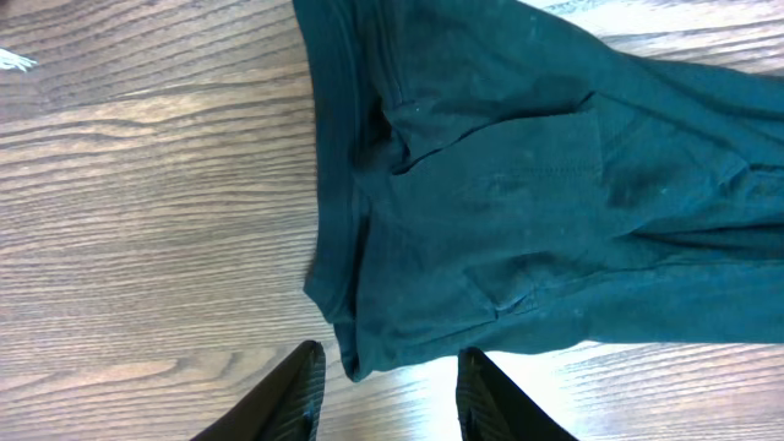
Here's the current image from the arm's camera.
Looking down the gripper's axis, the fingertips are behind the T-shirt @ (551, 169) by 108 mm.
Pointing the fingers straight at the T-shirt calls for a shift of 75 mm to the right and 12 mm up.
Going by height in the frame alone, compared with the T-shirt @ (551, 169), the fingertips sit lower.
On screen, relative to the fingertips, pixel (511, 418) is lower.
